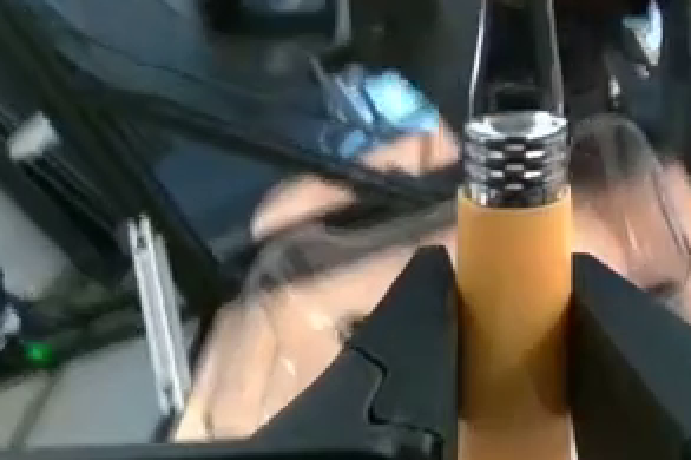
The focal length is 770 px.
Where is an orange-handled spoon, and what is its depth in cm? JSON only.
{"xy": [515, 281], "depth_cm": 9.0}
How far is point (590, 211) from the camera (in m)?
0.56
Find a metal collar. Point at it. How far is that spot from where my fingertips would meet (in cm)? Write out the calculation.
Where the fingertips would meet: at (527, 280), depth ≈ 10.9 cm
Metal collar: at (515, 152), depth ≈ 8.9 cm
Forward = object depth − fingertip depth = 8.9 − 10.9 = -2.0 cm
Right of the fingertips ≈ -0.3 cm
Down from the fingertips ≈ -1.8 cm
Distance = √(forward² + right² + down²) = √((-2.0)² + (-0.3)² + (-1.8)²) = 2.7 cm
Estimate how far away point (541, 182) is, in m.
0.09
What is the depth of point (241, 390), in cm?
56.3
